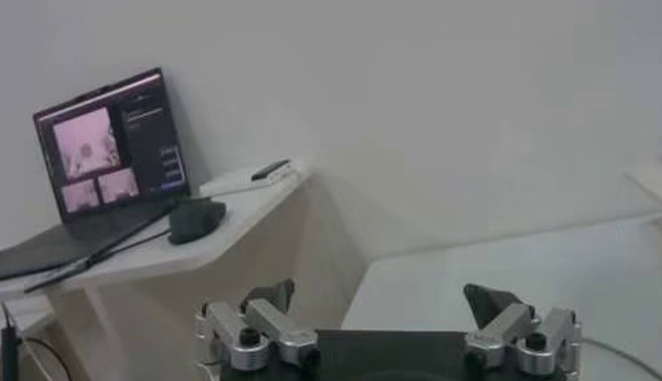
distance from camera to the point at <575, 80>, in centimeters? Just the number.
62.8
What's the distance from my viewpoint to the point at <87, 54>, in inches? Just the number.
35.8
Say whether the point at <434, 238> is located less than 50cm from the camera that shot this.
No.
